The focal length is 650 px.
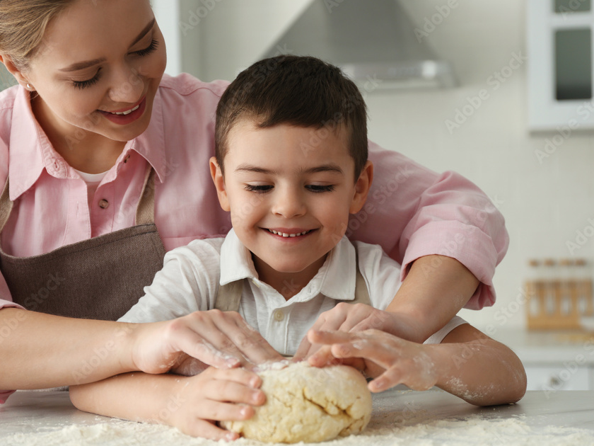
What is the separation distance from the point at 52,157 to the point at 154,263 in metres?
0.25

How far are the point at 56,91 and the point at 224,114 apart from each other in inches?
10.4

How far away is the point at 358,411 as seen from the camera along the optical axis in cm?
76

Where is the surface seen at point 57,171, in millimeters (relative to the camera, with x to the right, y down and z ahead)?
(-416, -89, 1132)

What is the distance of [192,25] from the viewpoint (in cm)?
294

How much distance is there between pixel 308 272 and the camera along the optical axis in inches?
44.2

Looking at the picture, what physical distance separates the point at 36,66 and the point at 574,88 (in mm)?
2202

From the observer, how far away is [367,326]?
82 cm

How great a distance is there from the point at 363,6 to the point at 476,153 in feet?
2.66

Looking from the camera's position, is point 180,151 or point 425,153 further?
point 425,153

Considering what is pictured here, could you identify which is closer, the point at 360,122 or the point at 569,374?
the point at 360,122

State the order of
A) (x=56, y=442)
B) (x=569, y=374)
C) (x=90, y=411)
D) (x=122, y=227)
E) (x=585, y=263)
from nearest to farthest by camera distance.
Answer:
(x=56, y=442) < (x=90, y=411) < (x=122, y=227) < (x=569, y=374) < (x=585, y=263)

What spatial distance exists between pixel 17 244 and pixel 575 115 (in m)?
2.19

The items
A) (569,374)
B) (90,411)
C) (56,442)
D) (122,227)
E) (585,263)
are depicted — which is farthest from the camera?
(585,263)

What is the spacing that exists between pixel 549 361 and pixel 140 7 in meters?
1.90

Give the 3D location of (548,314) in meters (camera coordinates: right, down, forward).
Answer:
(1.09, 0.40, 2.84)

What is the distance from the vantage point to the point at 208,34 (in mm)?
3087

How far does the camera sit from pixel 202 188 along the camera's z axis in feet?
3.89

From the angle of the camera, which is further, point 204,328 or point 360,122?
point 360,122

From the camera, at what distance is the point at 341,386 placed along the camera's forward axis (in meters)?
0.77

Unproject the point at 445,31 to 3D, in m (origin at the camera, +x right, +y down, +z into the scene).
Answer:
(0.66, -0.85, 2.92)

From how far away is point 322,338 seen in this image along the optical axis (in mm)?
740

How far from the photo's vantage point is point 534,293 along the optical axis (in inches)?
112
